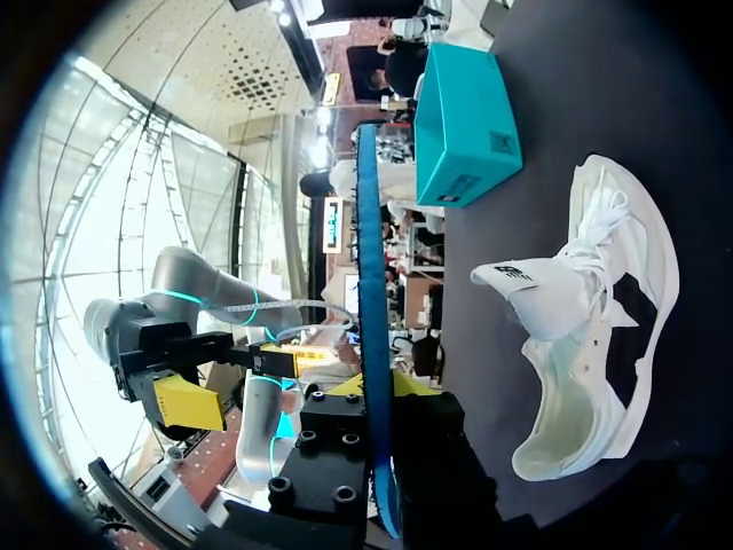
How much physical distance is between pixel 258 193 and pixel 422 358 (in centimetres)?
539.1

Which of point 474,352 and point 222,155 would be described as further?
point 222,155

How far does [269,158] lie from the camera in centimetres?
496.5

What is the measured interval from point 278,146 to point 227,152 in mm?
1327

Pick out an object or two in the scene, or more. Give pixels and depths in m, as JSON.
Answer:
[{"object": "insole", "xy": [367, 253], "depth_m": 0.073}]

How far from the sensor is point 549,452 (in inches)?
5.04

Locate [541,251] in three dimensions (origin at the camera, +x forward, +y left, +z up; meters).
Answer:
(0.303, -0.236, 0.045)

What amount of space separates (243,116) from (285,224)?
3167 mm

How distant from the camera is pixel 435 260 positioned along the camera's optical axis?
2.831 m

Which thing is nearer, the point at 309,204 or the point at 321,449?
the point at 321,449

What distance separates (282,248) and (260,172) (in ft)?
6.886

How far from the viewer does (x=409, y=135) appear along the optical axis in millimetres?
4312

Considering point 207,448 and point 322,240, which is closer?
point 207,448

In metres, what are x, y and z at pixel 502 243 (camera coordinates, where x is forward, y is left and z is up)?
(0.435, -0.237, 0.076)

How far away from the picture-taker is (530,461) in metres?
0.129

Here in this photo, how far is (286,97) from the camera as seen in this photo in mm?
4199

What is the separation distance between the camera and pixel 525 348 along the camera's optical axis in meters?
0.163

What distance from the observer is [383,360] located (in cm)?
7.1
